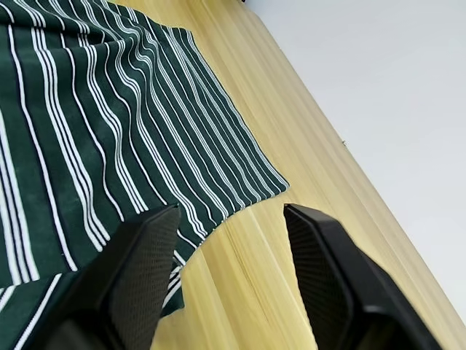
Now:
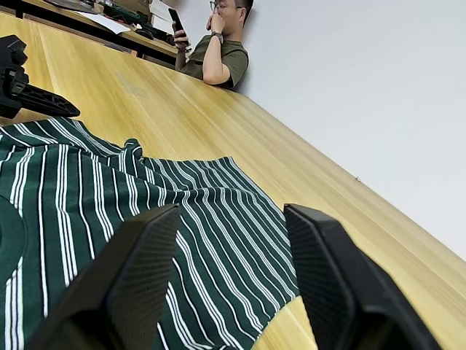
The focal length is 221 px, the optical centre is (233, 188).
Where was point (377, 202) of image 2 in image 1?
[356, 166]
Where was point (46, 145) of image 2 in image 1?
out of view
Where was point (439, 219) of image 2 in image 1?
[404, 195]
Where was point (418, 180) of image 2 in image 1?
[400, 155]
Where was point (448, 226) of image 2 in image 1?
[410, 203]
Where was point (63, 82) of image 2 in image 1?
out of view
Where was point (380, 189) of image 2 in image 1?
[362, 156]
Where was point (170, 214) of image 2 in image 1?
on the gripper
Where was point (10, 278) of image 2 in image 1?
out of view
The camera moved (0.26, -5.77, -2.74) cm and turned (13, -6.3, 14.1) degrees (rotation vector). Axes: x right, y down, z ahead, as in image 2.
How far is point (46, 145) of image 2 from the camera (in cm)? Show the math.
Match in image 1: out of view, so can't triangulate
Depth ≈ 26.5 cm
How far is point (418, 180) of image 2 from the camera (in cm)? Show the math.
Match in image 1: (400, 155)
Lens distortion: small
With the camera's turn undone = (400, 155) rotated by (-13, 6.3, -14.1) degrees = (427, 159)
Disparity in y = 159 − 180 = -21 px
Pixels from centre = 159 − 188 = -29 px
Depth = (focal length × move down − pixels from centre × move ahead) / disparity = (221 × (-5.77) − (-29) × (-2.74)) / (-21) = (-1275.17 − 79.46) / (-21) = -1354.63 / (-21) = 64.5 cm
